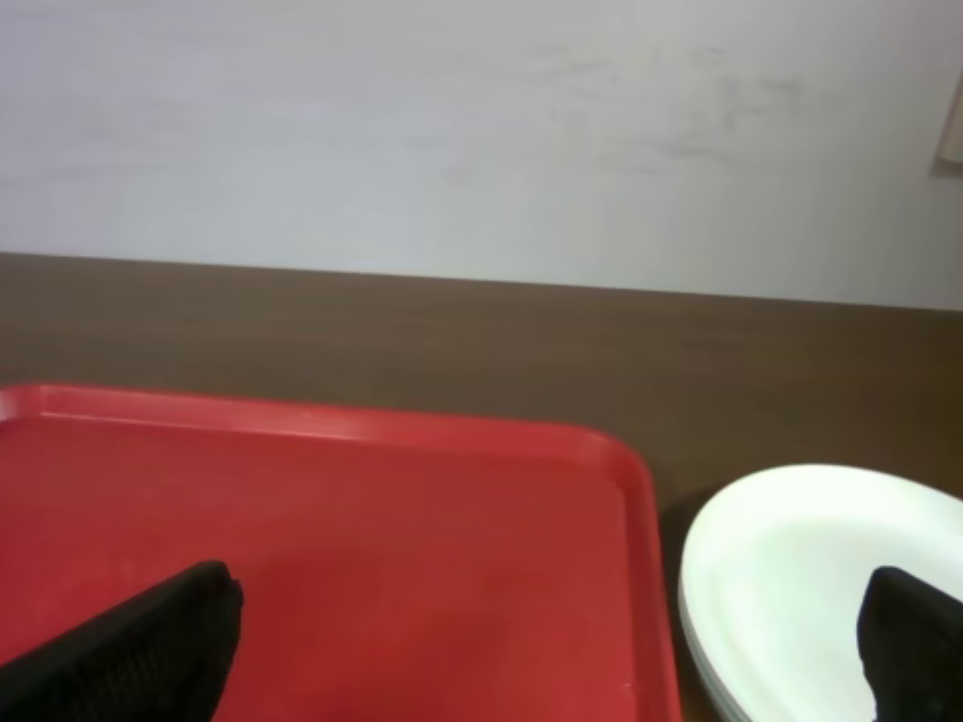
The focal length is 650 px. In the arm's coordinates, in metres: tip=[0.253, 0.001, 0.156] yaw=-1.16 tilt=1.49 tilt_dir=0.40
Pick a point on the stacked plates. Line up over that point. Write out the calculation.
Stacked plates: at (853, 562)
Going straight down, the gripper lands: below the picture
Offset right in the picture ≈ 0.162 m
Offset up in the picture ≈ 0.167 m
Picture right, in the arm's axes = (cos(yaw), sin(yaw)) = (cos(-1.16), sin(-1.16)) = (0.399, -0.917)
Picture up, in the arm's axes = (-sin(yaw), cos(yaw)) = (0.917, 0.399)
Move = offset right × picture right + offset up × picture up = 0.162 × (0.399, -0.917) + 0.167 × (0.917, 0.399) = (0.218, -0.082) m
New position = tip + move = (0.253, 0.001) + (0.218, -0.082) = (0.471, -0.081) m
Distance to move = √(0.218² + (-0.082)²) = 0.233 m
Lined up before the move (within 0.02 m)? 0.233 ≥ 0.02, so no
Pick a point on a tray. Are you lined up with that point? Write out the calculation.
Tray: at (271, 524)
Going straight down, the gripper lands: below the picture
Offset right in the picture ≈ -0.133 m
Offset up in the picture ≈ 0.182 m
Picture right, in the arm's axes = (cos(yaw), sin(yaw)) = (cos(-1.16), sin(-1.16)) = (0.399, -0.917)
Picture up, in the arm's axes = (-sin(yaw), cos(yaw)) = (0.917, 0.399)
Move = offset right × picture right + offset up × picture up = -0.133 × (0.399, -0.917) + 0.182 × (0.917, 0.399) = (0.114, 0.195) m
New position = tip + move = (0.253, 0.001) + (0.114, 0.195) = (0.367, 0.196) m
Distance to move = √(0.114² + 0.195²) = 0.226 m
Lined up (within 0.02 m)? 0.226 ≥ 0.02, so no
